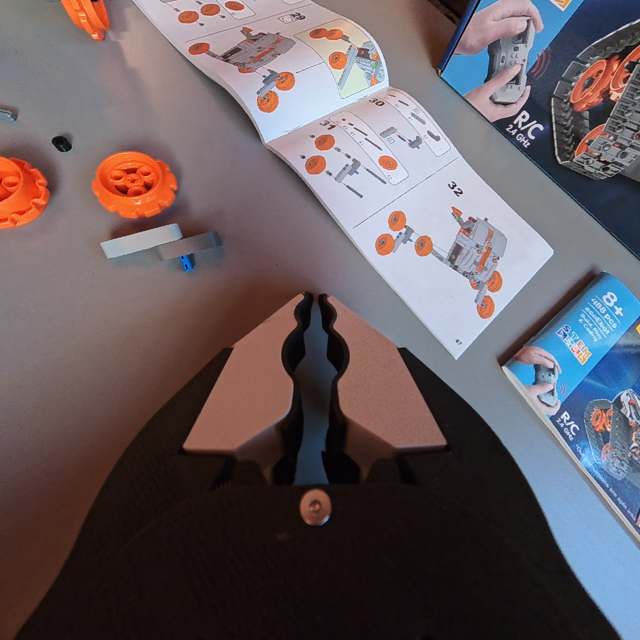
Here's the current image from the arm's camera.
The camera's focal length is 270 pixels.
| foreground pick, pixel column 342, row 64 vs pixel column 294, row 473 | Pixel column 294, row 473 |
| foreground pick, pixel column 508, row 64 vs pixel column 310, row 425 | Pixel column 310, row 425 |
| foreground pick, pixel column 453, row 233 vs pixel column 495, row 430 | Pixel column 495, row 430 |
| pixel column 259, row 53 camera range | 18.8 cm |
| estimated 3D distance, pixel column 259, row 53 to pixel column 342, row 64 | 5.9 cm |
